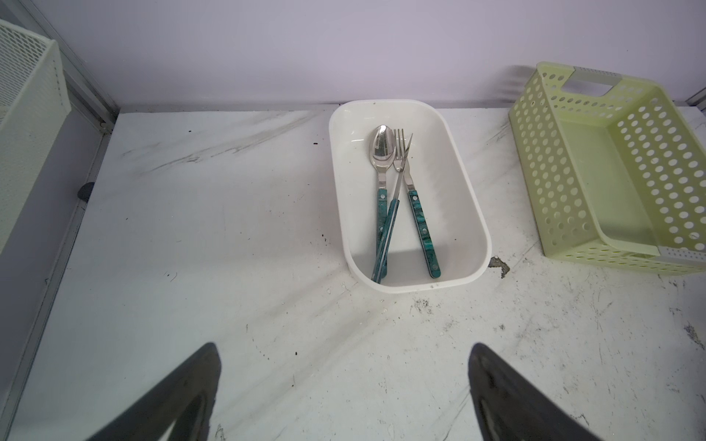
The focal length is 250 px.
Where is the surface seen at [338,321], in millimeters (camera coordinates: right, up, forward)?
(-9, -111, 284)

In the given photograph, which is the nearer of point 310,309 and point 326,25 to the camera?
point 310,309

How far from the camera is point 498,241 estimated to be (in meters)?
0.344

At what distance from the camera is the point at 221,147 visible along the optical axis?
37.0 centimetres

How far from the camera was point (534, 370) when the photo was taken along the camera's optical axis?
0.921 feet

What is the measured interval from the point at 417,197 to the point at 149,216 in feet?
1.161

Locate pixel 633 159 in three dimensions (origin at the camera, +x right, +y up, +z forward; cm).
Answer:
(48.0, 9.0, 41.5)

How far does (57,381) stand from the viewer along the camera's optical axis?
24.0cm

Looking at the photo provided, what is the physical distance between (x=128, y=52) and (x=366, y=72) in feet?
1.130

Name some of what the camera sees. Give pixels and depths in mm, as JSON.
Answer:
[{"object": "tub", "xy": [454, 229], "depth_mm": 333}]

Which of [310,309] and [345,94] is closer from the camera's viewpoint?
[310,309]

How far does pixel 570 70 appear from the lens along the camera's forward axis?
38.9 cm

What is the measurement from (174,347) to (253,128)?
29.1 cm

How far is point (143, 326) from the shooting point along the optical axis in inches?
10.46

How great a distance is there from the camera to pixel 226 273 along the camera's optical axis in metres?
0.295

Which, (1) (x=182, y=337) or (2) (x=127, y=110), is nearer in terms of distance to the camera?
(1) (x=182, y=337)

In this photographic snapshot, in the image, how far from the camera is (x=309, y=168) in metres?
0.366

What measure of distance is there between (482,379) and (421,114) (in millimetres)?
337
